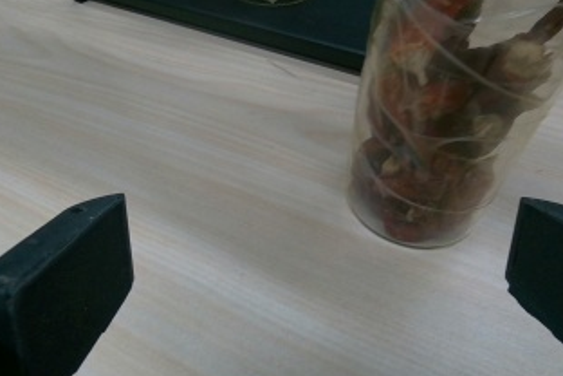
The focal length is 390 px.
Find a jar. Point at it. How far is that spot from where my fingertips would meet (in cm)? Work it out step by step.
Where the fingertips would meet: pixel (313, 203), depth ≈ 11.2 cm
Jar: pixel (461, 107), depth ≈ 12.3 cm
Ahead = object depth - fingertip depth = 12.3 - 11.2 = 1.1 cm
Right of the fingertips ≈ 4.7 cm
Down from the fingertips ≈ -2.9 cm
Straight-line distance = √(ahead² + right² + down²) = √(1.1² + 4.7² + (-2.9)²) = 5.6 cm
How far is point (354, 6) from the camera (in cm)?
29.5
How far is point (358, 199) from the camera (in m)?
0.177
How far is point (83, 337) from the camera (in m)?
0.072
